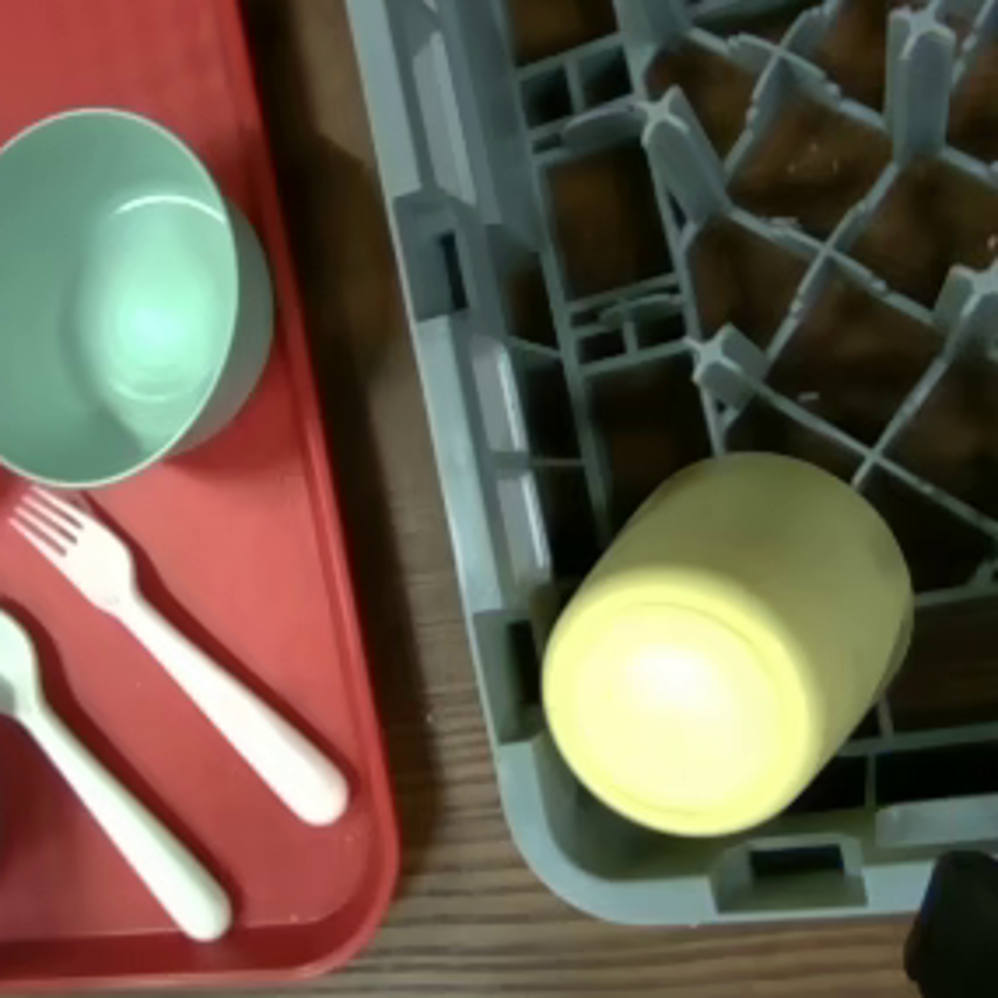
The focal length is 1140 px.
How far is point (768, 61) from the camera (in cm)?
29.3
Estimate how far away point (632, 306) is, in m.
0.315
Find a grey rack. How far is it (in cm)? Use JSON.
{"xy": [950, 211], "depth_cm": 29.4}
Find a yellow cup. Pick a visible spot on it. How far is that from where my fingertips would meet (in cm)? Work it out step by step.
Where the fingertips would meet: pixel (375, 905), depth ≈ 9.5 cm
Yellow cup: pixel (723, 639), depth ≈ 21.7 cm
Forward = object depth - fingertip depth = 21.7 - 9.5 = 12.2 cm
Right of the fingertips ≈ 6.6 cm
Down from the fingertips ≈ -0.6 cm
Straight-line distance = sqrt(forward^2 + right^2 + down^2) = sqrt(12.2^2 + 6.6^2 + (-0.6)^2) = 13.9 cm
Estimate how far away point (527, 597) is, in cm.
26.0
